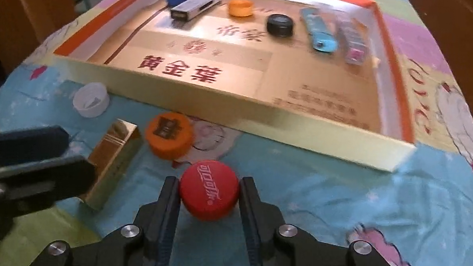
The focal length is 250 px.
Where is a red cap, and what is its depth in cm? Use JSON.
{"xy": [210, 195], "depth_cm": 11.2}
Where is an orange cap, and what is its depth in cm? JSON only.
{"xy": [169, 134], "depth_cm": 15.2}
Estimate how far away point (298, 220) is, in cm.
12.2
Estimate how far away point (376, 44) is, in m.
0.212
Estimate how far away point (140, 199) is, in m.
0.138
